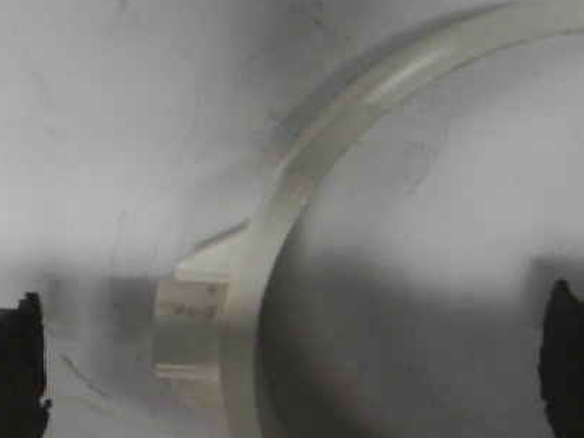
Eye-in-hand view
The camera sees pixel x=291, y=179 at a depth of 4.0 inches.
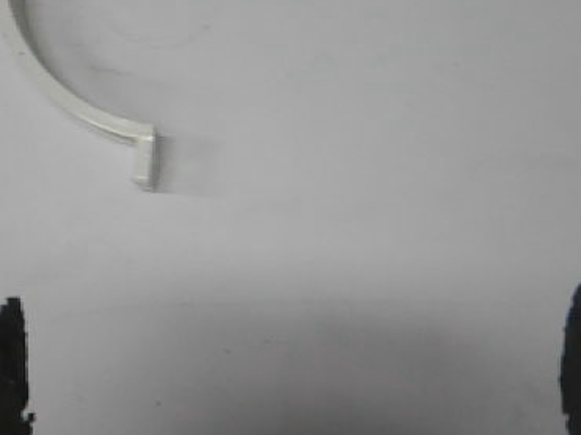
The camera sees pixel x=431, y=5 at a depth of 11.7 inches.
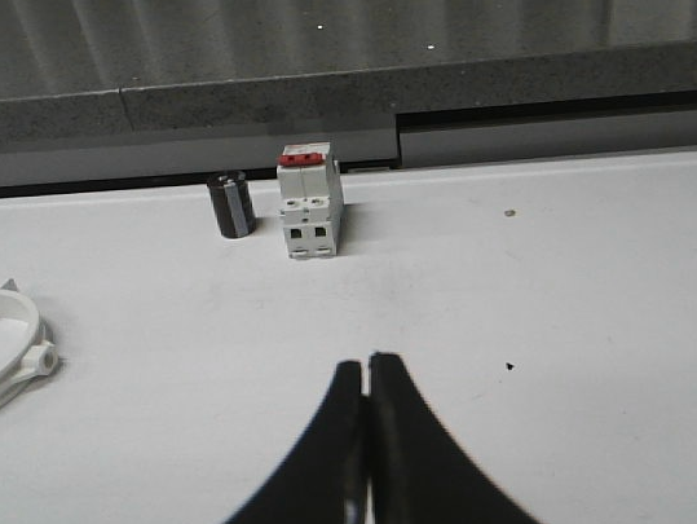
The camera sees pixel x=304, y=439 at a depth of 3.4 inches.
